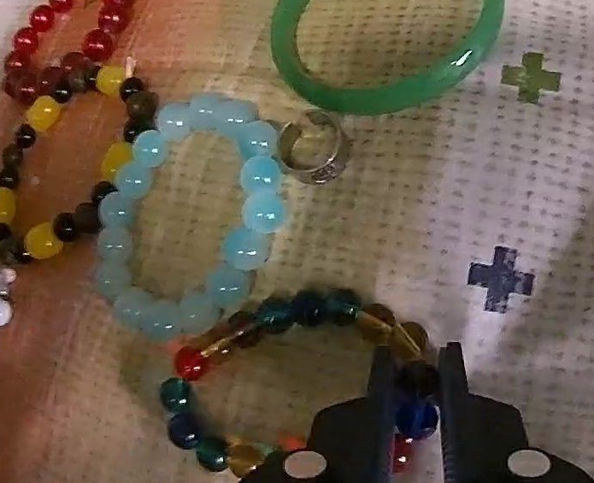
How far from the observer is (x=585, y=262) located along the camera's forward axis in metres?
0.112

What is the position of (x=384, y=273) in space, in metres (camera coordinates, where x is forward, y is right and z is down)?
(0.128, 0.021, 0.008)

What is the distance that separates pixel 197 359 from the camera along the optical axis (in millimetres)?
137

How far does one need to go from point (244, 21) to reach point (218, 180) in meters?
0.061

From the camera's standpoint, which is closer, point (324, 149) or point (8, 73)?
point (324, 149)

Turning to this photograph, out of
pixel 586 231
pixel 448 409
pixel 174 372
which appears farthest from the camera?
pixel 174 372

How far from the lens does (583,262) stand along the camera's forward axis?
11.2 cm

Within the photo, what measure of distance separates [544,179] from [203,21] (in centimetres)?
13.2

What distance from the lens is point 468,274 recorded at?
0.396ft

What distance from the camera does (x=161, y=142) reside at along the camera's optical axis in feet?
0.535

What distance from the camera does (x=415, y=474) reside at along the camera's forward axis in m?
0.111

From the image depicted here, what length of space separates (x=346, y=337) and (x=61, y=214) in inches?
4.18

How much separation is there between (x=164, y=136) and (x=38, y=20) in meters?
0.125

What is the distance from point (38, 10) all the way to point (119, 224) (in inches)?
5.61

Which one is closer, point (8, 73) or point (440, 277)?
point (440, 277)

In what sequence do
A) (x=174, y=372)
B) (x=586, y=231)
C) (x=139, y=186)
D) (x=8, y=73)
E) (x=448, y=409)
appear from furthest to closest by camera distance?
(x=8, y=73)
(x=139, y=186)
(x=174, y=372)
(x=586, y=231)
(x=448, y=409)

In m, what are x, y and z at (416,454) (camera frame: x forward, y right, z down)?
(0.112, 0.026, 0.049)

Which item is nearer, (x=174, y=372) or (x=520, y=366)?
(x=520, y=366)

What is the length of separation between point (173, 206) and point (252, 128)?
33mm

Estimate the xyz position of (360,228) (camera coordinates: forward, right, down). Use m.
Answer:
(0.134, 0.016, -0.003)

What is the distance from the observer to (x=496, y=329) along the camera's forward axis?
0.376 ft

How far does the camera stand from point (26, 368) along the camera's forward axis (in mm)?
158

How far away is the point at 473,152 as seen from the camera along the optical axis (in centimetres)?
12.9
